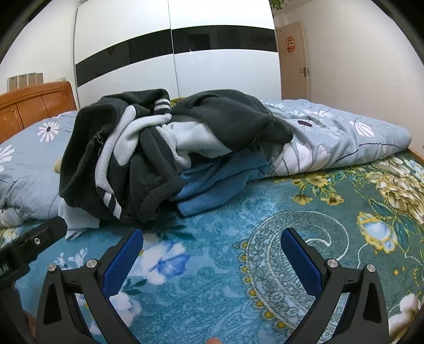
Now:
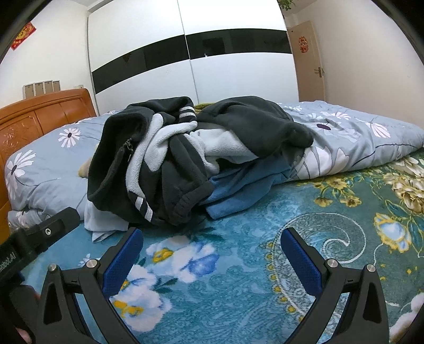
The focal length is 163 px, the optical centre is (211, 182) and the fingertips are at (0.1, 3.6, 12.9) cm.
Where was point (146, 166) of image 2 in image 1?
[114, 160]
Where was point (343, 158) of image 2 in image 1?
[325, 155]
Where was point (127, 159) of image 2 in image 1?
[97, 153]
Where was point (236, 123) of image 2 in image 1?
[209, 115]
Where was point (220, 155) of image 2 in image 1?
[192, 149]
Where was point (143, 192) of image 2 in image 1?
[111, 187]
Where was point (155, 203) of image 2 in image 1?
[124, 199]
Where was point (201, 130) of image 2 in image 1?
[174, 123]
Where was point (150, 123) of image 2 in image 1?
[121, 115]
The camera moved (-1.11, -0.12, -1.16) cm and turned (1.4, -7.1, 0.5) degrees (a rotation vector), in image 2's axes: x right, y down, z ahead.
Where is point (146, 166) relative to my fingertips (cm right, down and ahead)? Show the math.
Match in image 1: (114, 160)
Lens distortion: too large to triangulate
Estimated depth: about 18.9 cm
Right of the camera: about -8.1 cm
Down from the camera: about -1.9 cm
From the fingertips = (right, down, depth) - fingertips = (-8.1, -1.9, 18.9) - (0.1, 3.6, 12.9) = (-8.2, -5.5, 6.0) cm
Between the fingers? no
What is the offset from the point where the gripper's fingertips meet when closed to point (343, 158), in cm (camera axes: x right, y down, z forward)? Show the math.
Match in image 1: (325, 155)
Lens distortion: too large to triangulate
Estimated depth: about 22.2 cm
Right of the camera: about 24.1 cm
Down from the camera: about -4.2 cm
From the fingertips = (right, down, depth) - fingertips = (24.1, -4.2, 22.2) - (0.1, 3.6, 12.9) = (24.0, -7.8, 9.3) cm
Between the fingers? no
